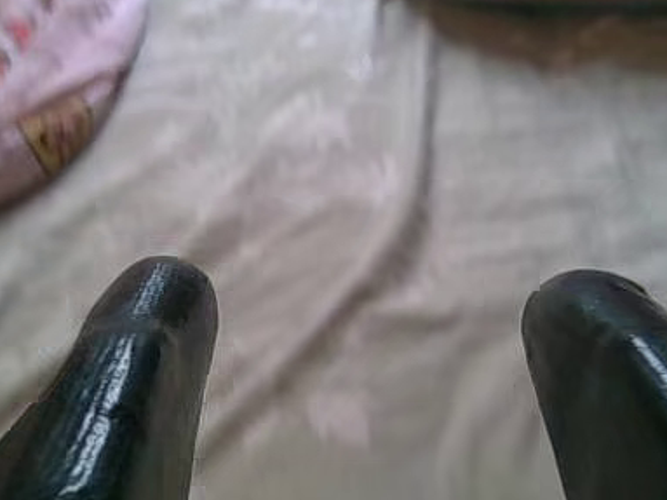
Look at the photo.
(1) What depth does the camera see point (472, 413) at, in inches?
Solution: around 13.8 inches
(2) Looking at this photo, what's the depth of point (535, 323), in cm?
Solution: around 10.2 centimetres
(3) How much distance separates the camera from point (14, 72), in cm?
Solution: around 59.2 centimetres
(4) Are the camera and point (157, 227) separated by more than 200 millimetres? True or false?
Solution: true
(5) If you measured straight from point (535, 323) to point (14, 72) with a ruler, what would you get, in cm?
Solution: around 59.9 centimetres
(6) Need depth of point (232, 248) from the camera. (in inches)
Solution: around 18.1 inches
